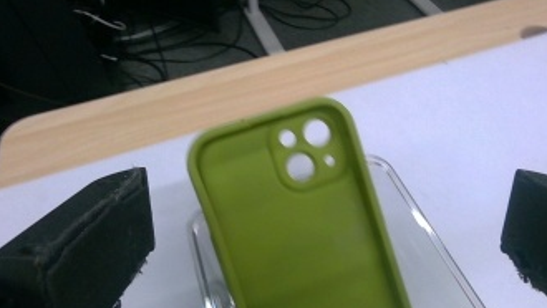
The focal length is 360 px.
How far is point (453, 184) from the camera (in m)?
0.254
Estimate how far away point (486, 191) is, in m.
0.251
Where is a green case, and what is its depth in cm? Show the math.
Position in the image: (279, 171)
Endpoints: (224, 271), (382, 221)
Apparent span = √((382 - 224)² + (271 - 221)²) = 166 px
Physical span ≈ 7.4 cm
Distance = focal length × physical span / apparent span = 360 × 7.4 / 166 = 16.0 cm
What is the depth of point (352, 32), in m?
1.518
